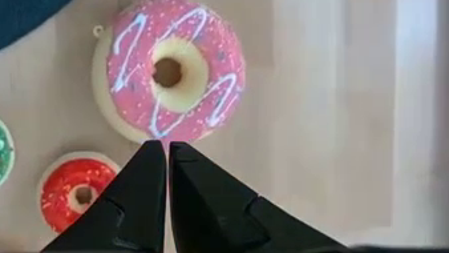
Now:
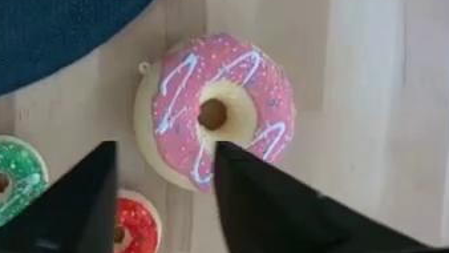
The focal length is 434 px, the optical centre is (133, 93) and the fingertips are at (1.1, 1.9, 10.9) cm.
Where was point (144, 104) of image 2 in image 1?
[100, 66]
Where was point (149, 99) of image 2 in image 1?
[104, 60]
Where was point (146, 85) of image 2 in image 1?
[101, 48]
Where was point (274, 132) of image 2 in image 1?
[225, 83]
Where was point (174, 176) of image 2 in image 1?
[133, 132]
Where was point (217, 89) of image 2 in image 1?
[168, 47]
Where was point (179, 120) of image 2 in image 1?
[134, 78]
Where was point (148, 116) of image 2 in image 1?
[104, 77]
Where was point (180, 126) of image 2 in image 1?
[135, 84]
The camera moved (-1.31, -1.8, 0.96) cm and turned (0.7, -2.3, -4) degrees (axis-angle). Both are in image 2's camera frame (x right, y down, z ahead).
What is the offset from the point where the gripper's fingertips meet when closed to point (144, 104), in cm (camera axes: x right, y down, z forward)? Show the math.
Match in image 1: (100, 66)
Lens distortion: small
Without the rotation = (100, 66) rotated by (-0.7, 2.3, 4) degrees = (119, 70)
Shift in y = 70 − 104 = -34 px
Pixels from centre = 70 − 93 = -23 px
Depth = (focal length × move down − pixels from centre × move ahead) / shift = (434 × (-1.8) − (-23) × 0.96) / (-34) = (-781.2 − (-22.08)) / (-34) = -759.12 / (-34) = 22.3 cm
Right of the camera = (x − centre x) × depth / focal length = (144 − 133) × 22.3 / 434 = 0.6 cm
Down from the camera = (y − centre y) × depth / focal length = (104 − 93) × 22.3 / 434 = 0.6 cm
From the fingertips = (right, down, depth) − fingertips = (0.6, 0.6, 22.3) − (1.1, 1.9, 10.9) = (-0.5, -1.3, 11.4) cm
Is that point where the fingertips would close? no
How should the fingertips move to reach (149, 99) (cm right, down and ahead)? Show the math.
Match in image 1: (104, 60)
Lens distortion: small
Without the rotation = (104, 60) rotated by (-0.7, 2.3, 4) degrees = (124, 64)
Shift in y = 64 − 99 = -35 px
Pixels from centre = 64 − 93 = -29 px
Depth = (focal length × move down − pixels from centre × move ahead) / shift = (434 × (-1.8) − (-29) × 0.96) / (-35) = (-781.2 − (-27.84)) / (-35) = -753.36 / (-35) = 21.5 cm
Right of the camera = (x − centre x) × depth / focal length = (149 − 133) × 21.5 / 434 = 0.8 cm
Down from the camera = (y − centre y) × depth / focal length = (99 − 93) × 21.5 / 434 = 0.3 cm
From the fingertips = (right, down, depth) − fingertips = (0.8, 0.3, 21.5) − (1.1, 1.9, 10.9) = (-0.3, -1.6, 10.6) cm
Is that point where the fingertips would close? no
